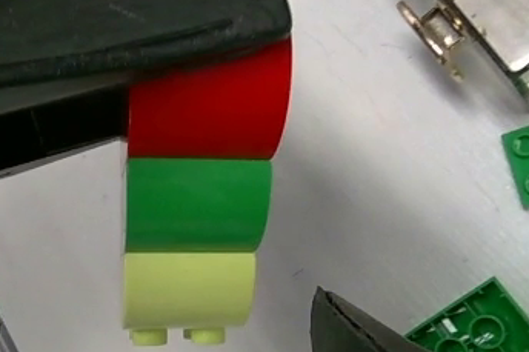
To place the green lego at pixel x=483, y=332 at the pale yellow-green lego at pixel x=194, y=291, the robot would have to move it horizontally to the left in the image.
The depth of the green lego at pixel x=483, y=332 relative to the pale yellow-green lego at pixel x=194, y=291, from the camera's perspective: farther.
